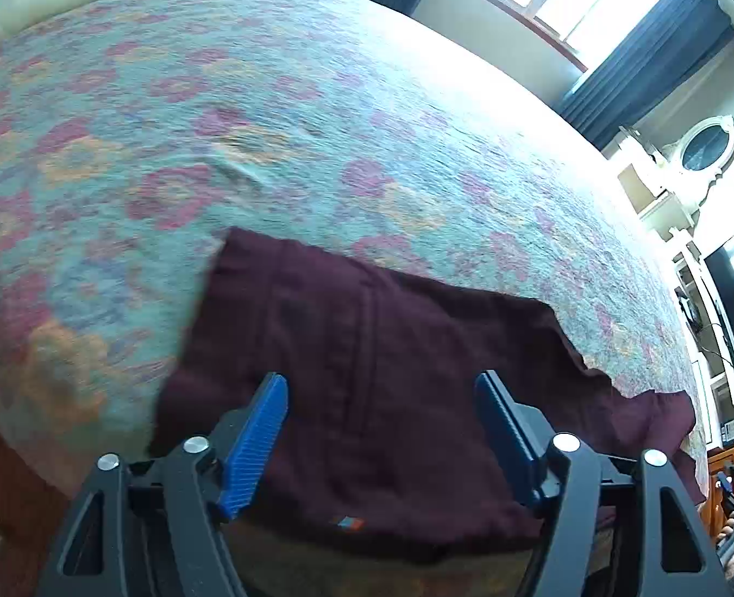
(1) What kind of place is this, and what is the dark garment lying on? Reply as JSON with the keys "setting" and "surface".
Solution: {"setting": "bedroom", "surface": "bed with a floral cover"}
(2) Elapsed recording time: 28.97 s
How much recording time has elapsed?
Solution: 28.97 s
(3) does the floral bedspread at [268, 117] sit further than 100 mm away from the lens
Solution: Yes.
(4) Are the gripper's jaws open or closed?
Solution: The jaws are open, with a wide gap between them.
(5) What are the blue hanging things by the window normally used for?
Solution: Blocking light and giving privacy
